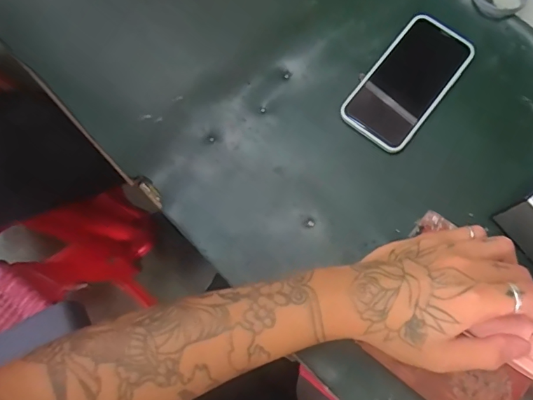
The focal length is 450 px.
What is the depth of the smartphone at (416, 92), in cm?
45.5
